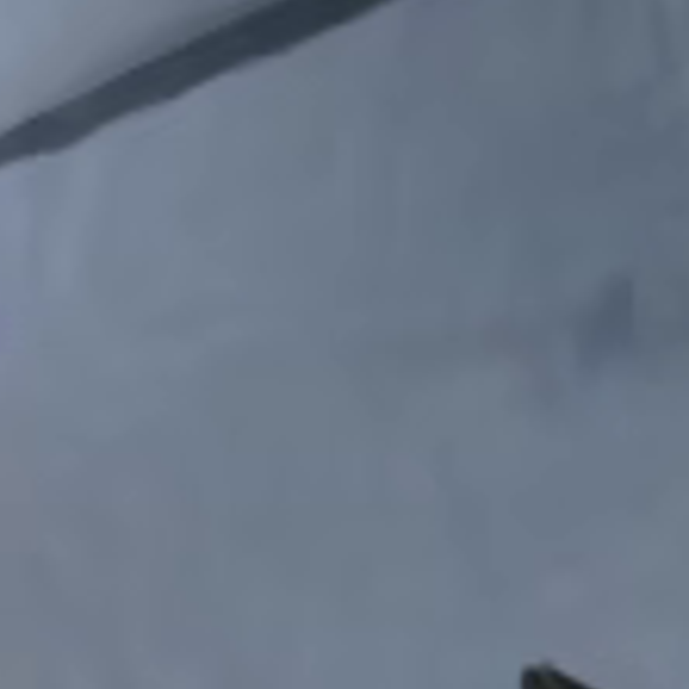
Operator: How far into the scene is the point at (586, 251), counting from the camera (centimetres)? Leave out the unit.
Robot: 25.0
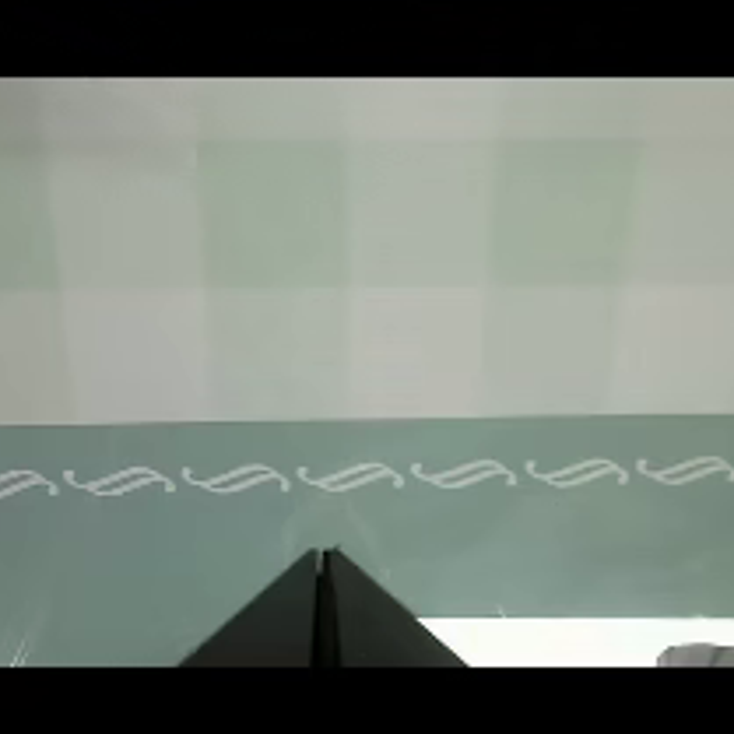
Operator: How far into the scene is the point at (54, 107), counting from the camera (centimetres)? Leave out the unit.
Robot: 21.7
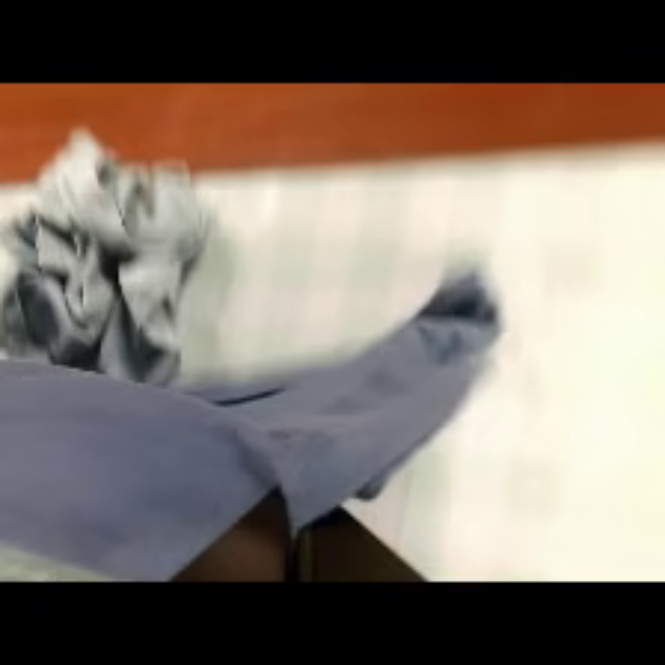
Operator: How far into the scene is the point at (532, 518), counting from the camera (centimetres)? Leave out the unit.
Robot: 47.9
